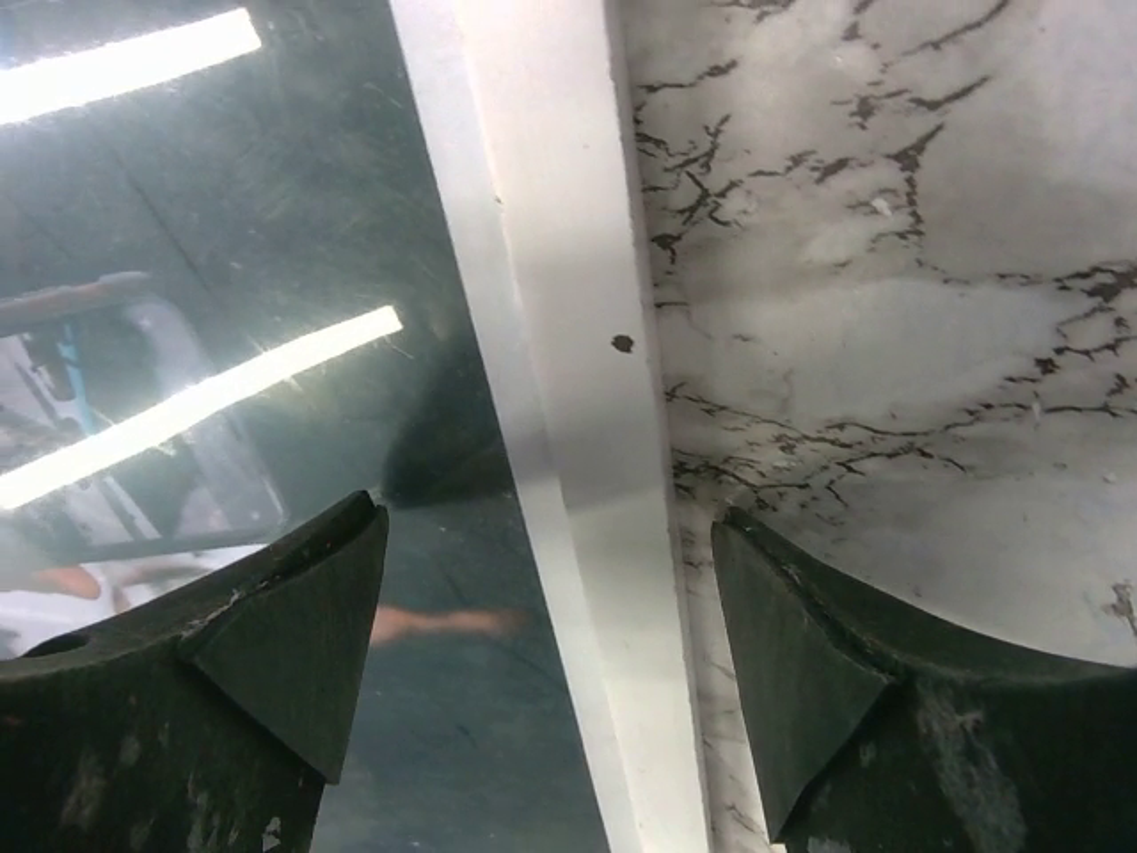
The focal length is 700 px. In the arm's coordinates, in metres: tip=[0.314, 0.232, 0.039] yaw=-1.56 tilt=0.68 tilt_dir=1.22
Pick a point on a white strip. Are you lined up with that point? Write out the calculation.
White strip: at (54, 84)
Going straight down, the gripper lands at: (583, 489)
Offset right in the image ≈ -0.100 m
Offset up in the image ≈ 0.080 m
Image right, in the arm's axes = (cos(yaw), sin(yaw)) = (cos(-1.56), sin(-1.56)) = (0.011, -1.000)
Image up, in the arm's axes = (-sin(yaw), cos(yaw)) = (1.000, 0.011)
Move = offset right × image right + offset up × image up = -0.100 × (0.011, -1.000) + 0.080 × (1.000, 0.011) = (0.079, 0.101) m
New position = tip + move = (0.314, 0.232) + (0.079, 0.101) = (0.393, 0.333) m
Distance to move = √(0.079² + 0.101²) = 0.128 m
Lined up (within 0.02 m)? 0.128 ≥ 0.02, so no
